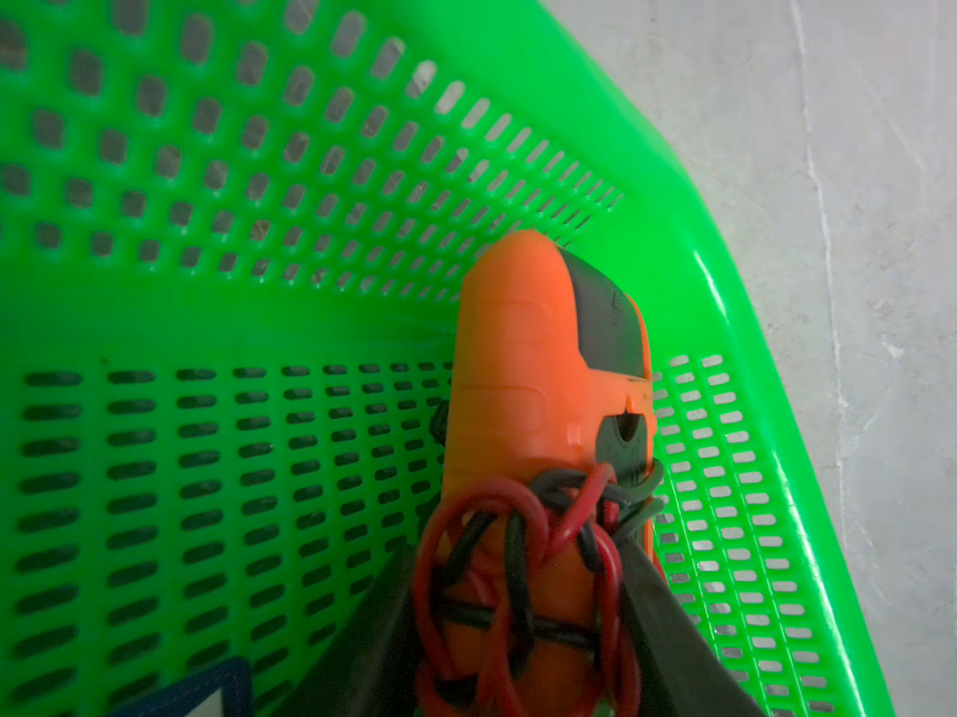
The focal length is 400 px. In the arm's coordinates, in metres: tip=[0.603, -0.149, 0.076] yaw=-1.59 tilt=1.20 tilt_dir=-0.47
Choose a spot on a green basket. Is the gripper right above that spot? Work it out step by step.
Green basket: pixel (232, 183)
Going straight down, the gripper lands at: (517, 569)
Error right in the picture ≈ -0.078 m
Error up in the picture ≈ 0.062 m
Picture right, in the arm's axes = (cos(yaw), sin(yaw)) = (cos(-1.59), sin(-1.59)) = (-0.019, -1.000)
Picture up, in the arm's axes = (-sin(yaw), cos(yaw)) = (1.000, -0.019)
Move = error right * picture right + error up * picture up = -0.078 * (-0.019, -1.000) + 0.062 * (1.000, -0.019) = (0.063, 0.077) m
Target = tip + move = (0.603, -0.149) + (0.063, 0.077) = (0.666, -0.072) m
Distance to move = sqrt(0.063^2 + 0.077^2) = 0.099 m
Lined up (within 0.02 m)? 0.099 >= 0.02, so no
